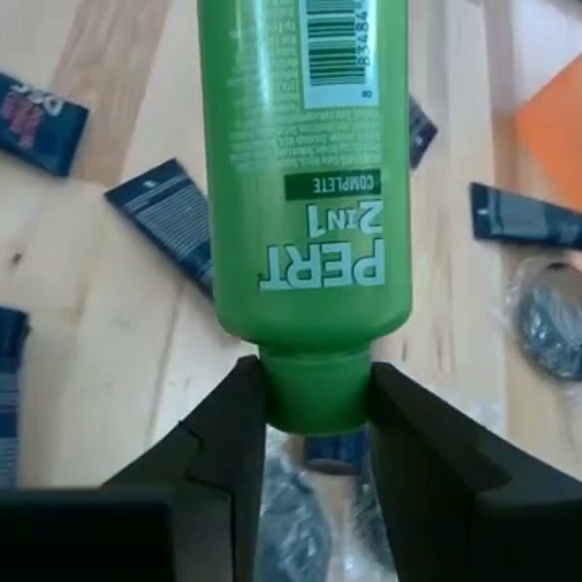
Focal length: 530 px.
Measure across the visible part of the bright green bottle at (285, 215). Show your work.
Physical size ≈ 3.5 cm
Opposite edges: (212, 217), (408, 214)
Size in the image = √((408 − 212)² + (217 − 214)²) = 196 px
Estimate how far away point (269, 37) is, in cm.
8.5
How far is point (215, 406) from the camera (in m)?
0.08
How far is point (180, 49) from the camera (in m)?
0.32
